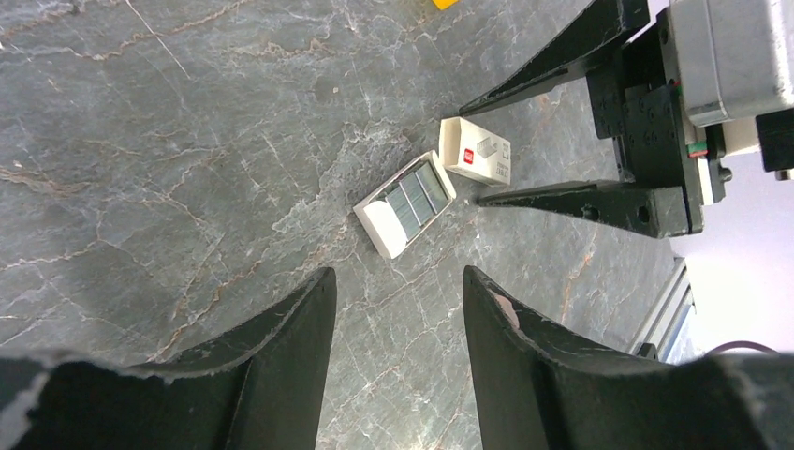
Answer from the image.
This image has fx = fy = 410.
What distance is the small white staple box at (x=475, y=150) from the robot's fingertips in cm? 12.3
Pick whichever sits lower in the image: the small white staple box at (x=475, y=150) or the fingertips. the fingertips
